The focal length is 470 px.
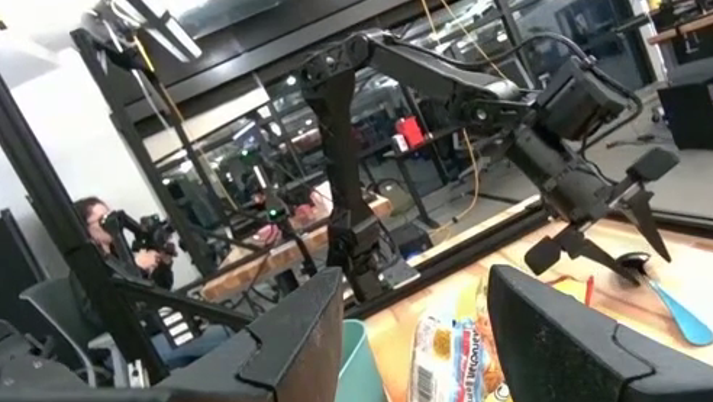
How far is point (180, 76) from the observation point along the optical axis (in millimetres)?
4010

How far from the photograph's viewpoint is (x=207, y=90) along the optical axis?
401.8 centimetres

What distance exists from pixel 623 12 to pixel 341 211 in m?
4.75

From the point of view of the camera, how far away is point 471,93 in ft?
1.75

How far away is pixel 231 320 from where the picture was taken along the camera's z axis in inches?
30.46

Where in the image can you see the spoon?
(661, 292)

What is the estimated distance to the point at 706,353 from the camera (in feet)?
1.19

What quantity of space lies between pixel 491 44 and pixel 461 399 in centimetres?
429.8

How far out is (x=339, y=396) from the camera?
33.2cm

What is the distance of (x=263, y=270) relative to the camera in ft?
6.02

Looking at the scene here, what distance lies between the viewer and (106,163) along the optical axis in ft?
11.09

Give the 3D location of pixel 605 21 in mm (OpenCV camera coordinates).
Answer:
(2360, -1705, 4378)

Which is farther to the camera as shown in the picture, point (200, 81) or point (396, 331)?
point (200, 81)

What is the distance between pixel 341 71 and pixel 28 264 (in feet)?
11.29

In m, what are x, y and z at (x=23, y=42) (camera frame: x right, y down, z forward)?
(-2.248, -1.068, 3.326)

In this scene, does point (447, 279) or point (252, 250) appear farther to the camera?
point (252, 250)

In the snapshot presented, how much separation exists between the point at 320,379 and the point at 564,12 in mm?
5066
